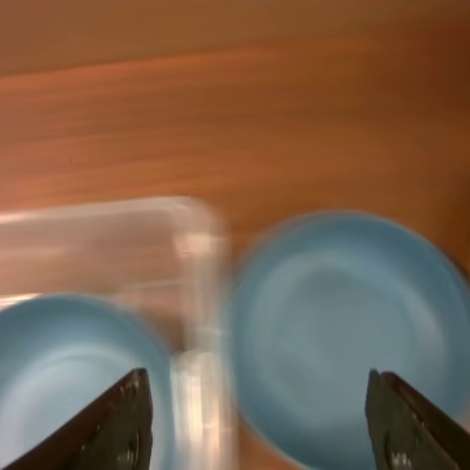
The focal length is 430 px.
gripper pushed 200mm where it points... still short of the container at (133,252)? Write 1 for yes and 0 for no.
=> 1
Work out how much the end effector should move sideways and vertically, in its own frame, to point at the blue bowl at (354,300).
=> 7.3cm right, 14.1cm down
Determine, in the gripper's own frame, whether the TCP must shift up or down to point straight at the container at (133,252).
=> down
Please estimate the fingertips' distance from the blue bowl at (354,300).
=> 29.5cm
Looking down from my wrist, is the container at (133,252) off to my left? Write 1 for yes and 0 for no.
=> 1
